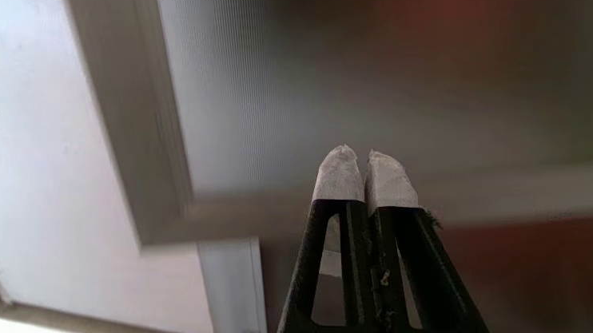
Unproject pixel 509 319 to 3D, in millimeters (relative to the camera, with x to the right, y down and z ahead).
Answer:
(222, 159, 527)

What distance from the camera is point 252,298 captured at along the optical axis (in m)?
0.606

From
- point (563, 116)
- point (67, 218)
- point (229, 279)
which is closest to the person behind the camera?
point (563, 116)

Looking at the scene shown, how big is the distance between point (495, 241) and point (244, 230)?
0.279 meters

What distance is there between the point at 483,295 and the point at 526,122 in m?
0.203

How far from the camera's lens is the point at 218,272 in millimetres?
591

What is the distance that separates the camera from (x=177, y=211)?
0.884 feet

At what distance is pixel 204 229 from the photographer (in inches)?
10.92

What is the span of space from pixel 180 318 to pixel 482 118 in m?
0.843

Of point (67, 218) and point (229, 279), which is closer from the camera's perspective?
point (229, 279)

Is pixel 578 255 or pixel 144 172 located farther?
pixel 578 255

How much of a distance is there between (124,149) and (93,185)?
68.2cm

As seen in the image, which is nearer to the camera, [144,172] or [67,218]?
[144,172]

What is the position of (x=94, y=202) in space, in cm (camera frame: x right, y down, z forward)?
(-34.3, 6.1, 90.0)

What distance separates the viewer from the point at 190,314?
1.048 metres

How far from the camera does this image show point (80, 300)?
1.111 meters

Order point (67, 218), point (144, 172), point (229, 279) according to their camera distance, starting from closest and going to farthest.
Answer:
1. point (144, 172)
2. point (229, 279)
3. point (67, 218)

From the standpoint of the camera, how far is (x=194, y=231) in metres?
0.276

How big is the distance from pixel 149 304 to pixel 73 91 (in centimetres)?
49.0

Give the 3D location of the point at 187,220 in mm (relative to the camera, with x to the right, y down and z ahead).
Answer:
(-57, 28, 274)

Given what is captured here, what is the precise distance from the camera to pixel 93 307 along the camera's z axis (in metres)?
1.113

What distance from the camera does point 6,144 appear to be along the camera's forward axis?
862 millimetres

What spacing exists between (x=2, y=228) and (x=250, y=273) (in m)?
0.671
